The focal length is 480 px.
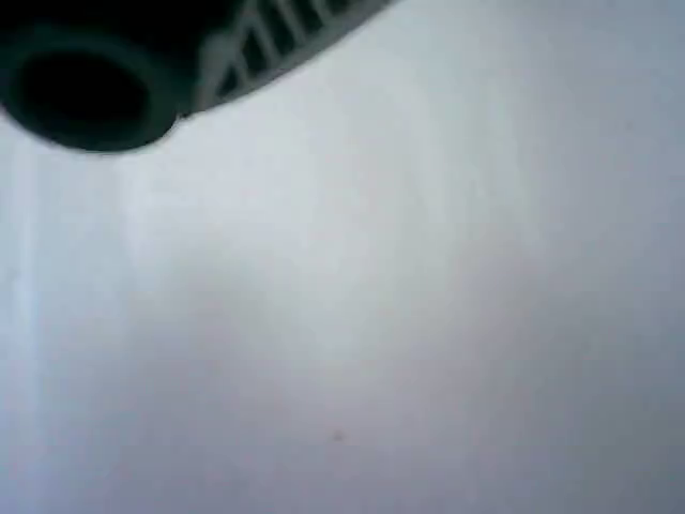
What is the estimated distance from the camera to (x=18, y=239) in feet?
0.635

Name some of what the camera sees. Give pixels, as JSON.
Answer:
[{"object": "black sleeve", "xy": [86, 92]}]
